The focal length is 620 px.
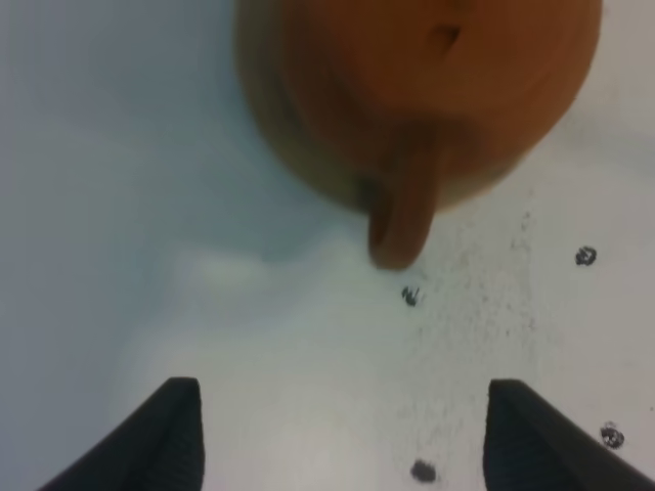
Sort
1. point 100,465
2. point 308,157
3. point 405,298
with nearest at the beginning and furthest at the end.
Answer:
point 100,465
point 308,157
point 405,298

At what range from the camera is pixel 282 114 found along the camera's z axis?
0.184m

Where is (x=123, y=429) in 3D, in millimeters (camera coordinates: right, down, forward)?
(-33, 28, 98)

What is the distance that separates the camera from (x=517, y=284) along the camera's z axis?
0.226 metres

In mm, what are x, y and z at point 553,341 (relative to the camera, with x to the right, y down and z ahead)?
(80, 33, 229)

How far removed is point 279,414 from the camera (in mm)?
220

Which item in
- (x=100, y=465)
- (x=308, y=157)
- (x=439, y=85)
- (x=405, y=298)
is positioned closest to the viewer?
(x=100, y=465)

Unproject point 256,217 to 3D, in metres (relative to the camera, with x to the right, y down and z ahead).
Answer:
(-0.027, -0.011, 0.215)

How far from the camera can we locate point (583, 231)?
22.7 cm

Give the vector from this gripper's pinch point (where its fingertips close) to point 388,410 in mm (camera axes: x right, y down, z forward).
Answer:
(16, 28, 100)

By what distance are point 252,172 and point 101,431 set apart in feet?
0.336

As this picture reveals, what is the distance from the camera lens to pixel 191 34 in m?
0.209

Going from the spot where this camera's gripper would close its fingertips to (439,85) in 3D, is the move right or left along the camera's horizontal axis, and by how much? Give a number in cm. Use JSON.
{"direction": "right", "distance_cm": 2.2}

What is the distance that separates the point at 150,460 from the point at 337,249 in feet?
0.436

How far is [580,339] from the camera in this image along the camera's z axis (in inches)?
9.04

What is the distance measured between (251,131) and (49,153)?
6.6 centimetres

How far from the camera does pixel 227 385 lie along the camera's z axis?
21.7 centimetres

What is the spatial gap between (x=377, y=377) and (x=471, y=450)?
4.4 cm

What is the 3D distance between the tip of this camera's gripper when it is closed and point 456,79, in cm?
7.9

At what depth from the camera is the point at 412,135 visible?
0.157 m

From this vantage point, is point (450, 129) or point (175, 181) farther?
point (175, 181)

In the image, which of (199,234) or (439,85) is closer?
(439,85)

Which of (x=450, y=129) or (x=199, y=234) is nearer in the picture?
(x=450, y=129)

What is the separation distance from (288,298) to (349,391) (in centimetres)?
4.0

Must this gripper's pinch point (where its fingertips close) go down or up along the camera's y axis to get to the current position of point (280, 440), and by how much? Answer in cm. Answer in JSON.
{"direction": "down", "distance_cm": 3.7}

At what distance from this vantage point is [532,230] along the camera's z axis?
0.225 meters

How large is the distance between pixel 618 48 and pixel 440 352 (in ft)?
0.414
